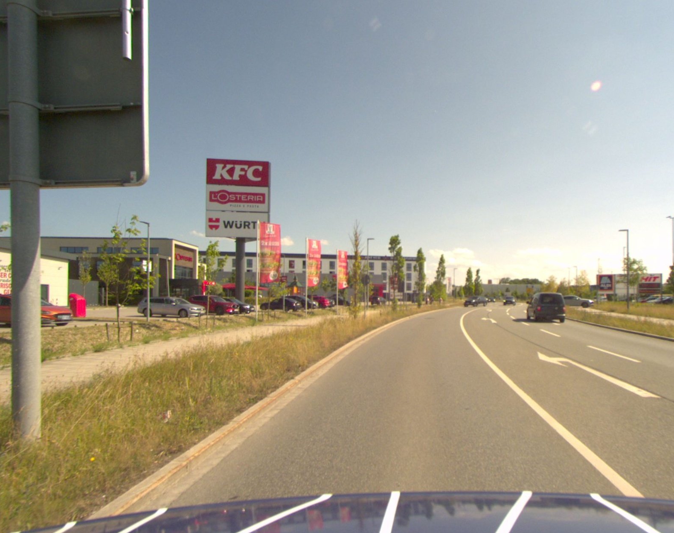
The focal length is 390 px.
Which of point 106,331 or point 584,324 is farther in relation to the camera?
point 584,324

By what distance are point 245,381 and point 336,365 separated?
3.64 meters

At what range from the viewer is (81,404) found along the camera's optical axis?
19.3 feet

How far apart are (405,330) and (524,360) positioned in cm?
980

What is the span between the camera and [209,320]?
2922cm

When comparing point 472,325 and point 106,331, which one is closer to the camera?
point 106,331

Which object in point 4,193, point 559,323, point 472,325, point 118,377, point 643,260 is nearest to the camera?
point 4,193

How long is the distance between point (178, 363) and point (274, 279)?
18248 millimetres

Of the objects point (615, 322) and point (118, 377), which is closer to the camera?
point (118, 377)

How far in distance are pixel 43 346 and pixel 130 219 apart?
241 inches

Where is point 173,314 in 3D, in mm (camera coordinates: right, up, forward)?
(-11173, -3507, 29270)

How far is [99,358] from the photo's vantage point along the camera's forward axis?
10.4 m

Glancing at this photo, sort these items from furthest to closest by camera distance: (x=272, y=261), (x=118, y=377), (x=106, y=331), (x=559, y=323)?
(x=272, y=261) → (x=559, y=323) → (x=106, y=331) → (x=118, y=377)

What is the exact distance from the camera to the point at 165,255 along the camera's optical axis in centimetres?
5946

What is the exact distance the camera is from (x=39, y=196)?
4.63 metres

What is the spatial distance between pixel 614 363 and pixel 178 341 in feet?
42.4

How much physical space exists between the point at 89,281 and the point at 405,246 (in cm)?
3110

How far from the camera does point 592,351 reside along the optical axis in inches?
408

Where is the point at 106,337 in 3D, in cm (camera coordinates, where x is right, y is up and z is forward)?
(-1073, -347, 2028)

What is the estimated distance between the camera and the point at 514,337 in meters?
14.1

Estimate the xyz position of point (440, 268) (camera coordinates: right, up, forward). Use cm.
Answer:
(1385, -28, 4990)

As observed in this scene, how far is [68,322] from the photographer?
2068cm

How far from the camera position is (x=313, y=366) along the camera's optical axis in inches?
346
